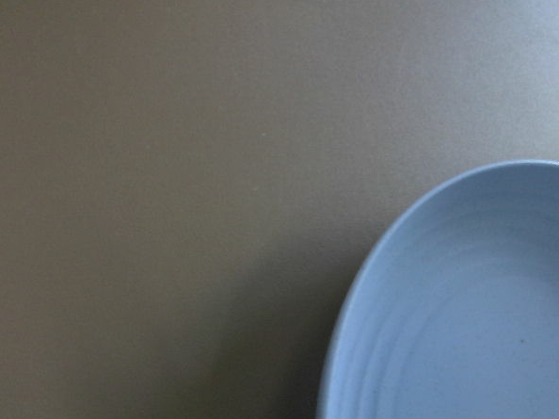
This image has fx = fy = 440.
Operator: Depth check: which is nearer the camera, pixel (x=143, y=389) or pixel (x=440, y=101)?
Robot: pixel (x=143, y=389)
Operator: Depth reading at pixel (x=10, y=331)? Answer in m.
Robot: approximately 0.138 m
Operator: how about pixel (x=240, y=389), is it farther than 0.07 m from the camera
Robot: yes
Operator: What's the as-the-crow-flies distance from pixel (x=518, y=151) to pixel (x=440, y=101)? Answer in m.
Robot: approximately 0.046 m
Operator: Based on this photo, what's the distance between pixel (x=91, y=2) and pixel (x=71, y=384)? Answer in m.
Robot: approximately 0.136 m
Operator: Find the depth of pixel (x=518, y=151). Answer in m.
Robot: approximately 0.209 m
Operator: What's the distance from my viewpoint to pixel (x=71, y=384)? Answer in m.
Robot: approximately 0.140 m
